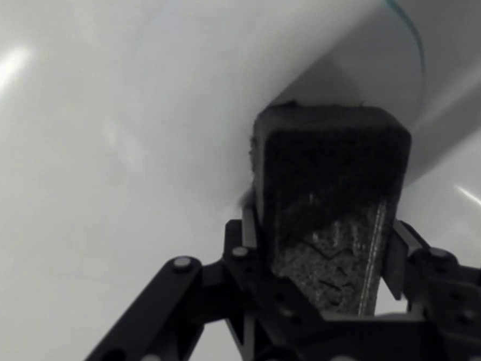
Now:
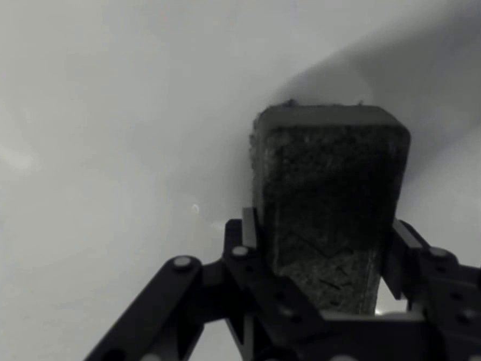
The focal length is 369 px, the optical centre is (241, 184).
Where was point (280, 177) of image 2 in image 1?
moved
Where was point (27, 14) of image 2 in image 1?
out of view
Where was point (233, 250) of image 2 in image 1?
on the gripper
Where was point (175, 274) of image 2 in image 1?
on the gripper
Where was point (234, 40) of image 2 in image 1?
out of view
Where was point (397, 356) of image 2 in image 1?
on the gripper
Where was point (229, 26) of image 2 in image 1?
out of view
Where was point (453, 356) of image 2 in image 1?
on the gripper
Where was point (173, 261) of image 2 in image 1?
on the gripper
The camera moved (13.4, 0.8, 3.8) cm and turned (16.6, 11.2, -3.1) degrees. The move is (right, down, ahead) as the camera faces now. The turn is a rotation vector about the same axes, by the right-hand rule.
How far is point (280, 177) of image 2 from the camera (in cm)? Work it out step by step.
Same point in image 1: it moved, so can't triangulate
Depth by eye ≈ 12.4 cm
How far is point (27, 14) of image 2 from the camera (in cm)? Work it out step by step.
Same point in image 1: out of view, so can't triangulate
Depth by eye ≈ 12.0 cm
